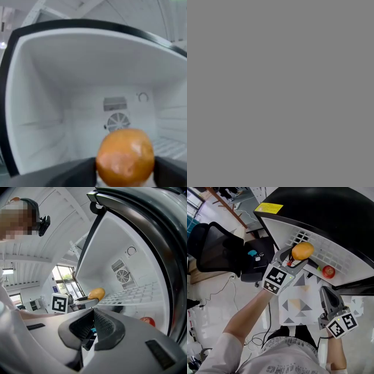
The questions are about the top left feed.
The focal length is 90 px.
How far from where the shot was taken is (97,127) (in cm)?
27.7

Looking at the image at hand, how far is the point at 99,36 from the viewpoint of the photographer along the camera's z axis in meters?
0.12

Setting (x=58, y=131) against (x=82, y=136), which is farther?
(x=82, y=136)

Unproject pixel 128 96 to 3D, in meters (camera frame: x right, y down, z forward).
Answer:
(0.126, 0.010, 0.307)

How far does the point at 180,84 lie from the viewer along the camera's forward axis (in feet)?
0.60

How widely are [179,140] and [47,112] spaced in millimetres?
373

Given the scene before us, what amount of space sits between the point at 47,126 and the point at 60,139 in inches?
2.53

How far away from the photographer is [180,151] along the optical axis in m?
0.12

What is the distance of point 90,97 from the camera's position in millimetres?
299

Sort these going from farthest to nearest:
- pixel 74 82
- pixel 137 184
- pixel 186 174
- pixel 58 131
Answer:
pixel 74 82 → pixel 58 131 → pixel 137 184 → pixel 186 174

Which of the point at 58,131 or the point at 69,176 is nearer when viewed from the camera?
the point at 69,176

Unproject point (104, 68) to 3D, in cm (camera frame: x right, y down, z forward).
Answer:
(2.1, -5.5, 19.7)

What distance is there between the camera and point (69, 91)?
0.960ft

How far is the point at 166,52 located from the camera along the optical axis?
0.12m

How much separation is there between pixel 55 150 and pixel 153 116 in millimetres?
355

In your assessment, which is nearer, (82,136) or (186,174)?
(186,174)

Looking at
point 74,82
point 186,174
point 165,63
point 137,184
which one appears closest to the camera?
point 186,174

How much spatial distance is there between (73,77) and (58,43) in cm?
10.9

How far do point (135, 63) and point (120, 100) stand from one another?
15.8cm

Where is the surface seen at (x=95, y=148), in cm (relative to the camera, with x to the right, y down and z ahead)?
(-0.4, 18.1, 26.0)

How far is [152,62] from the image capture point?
16.2 centimetres

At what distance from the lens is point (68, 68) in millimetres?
185

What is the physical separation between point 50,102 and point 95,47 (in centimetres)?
13.8
